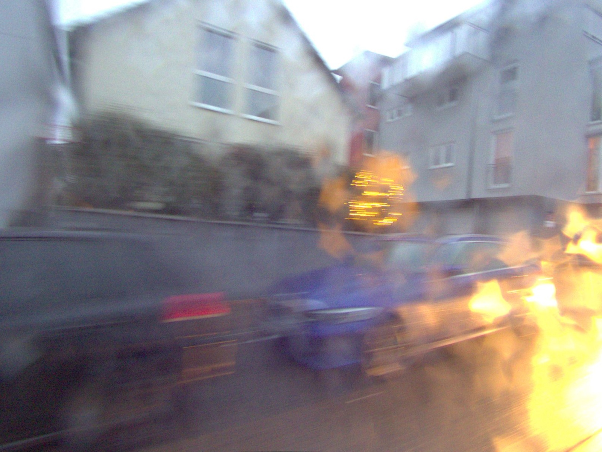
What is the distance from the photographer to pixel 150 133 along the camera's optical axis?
5.89 metres

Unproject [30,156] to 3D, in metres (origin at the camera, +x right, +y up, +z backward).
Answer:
(-6.97, 1.72, -9.22)

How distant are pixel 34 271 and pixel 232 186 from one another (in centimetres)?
439

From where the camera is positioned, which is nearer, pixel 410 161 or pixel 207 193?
pixel 207 193

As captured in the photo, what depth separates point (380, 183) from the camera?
347 inches

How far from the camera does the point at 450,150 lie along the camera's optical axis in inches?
751

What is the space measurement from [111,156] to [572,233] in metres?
18.9

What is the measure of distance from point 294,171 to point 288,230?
1.11 m

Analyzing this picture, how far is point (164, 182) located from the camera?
19.0 ft

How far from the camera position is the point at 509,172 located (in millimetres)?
16355

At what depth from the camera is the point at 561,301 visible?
825cm

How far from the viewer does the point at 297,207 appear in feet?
24.0

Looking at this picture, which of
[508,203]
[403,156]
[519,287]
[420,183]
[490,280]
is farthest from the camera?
[403,156]

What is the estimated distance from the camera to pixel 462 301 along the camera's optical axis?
14.7ft

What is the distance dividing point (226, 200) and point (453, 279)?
152 inches

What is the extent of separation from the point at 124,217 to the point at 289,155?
3200mm

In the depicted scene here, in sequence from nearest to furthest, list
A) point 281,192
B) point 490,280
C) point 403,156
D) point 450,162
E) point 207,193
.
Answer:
point 490,280 < point 207,193 < point 281,192 < point 450,162 < point 403,156

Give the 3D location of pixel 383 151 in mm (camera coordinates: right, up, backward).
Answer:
(5127, 4510, -23598)

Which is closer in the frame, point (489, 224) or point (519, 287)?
point (519, 287)

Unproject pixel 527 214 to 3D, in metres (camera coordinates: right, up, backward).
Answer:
(9.93, 0.46, -16.81)

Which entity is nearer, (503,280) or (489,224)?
(503,280)

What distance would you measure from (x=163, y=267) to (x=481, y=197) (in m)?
18.0

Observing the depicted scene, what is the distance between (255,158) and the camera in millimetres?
6818
